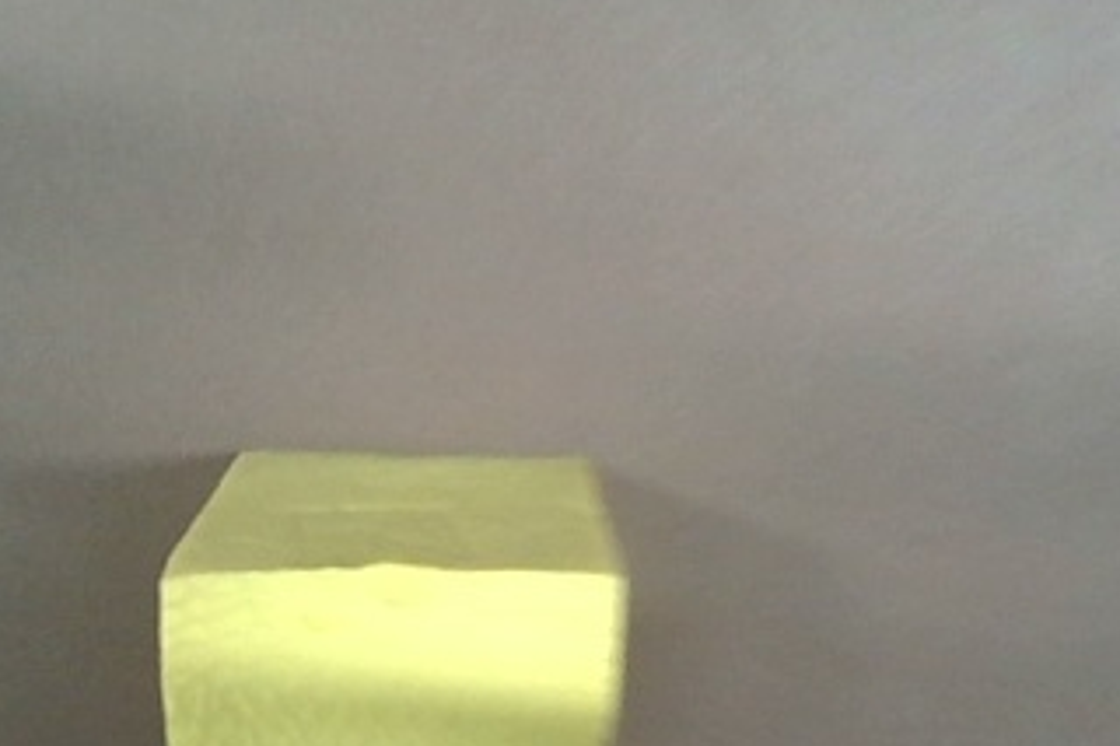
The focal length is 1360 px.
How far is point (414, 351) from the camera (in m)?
0.229
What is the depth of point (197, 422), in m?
0.225
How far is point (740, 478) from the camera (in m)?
0.243
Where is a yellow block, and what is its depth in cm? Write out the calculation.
Position in the image: (393, 632)
Edges: (169, 716), (614, 716)
Size in pixels = 614 - 169 = 445 px
True size: about 5.8 cm
Depth = focal length * true size / size in pixels = 1360 * 5.8 / 445 = 17.7 cm
